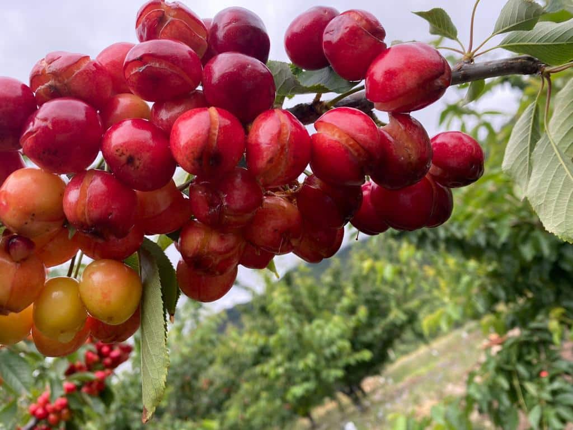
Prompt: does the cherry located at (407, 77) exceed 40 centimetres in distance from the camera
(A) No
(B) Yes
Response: A

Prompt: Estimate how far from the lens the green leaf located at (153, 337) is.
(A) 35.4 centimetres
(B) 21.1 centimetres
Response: B

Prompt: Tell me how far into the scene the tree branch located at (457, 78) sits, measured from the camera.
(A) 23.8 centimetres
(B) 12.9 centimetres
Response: A

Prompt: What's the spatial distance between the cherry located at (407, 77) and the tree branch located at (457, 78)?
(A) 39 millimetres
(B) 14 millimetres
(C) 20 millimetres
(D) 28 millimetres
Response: A

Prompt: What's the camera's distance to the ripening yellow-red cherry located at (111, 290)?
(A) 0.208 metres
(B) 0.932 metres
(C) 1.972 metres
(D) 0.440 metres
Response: A

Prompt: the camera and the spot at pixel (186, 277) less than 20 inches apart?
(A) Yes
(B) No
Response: A

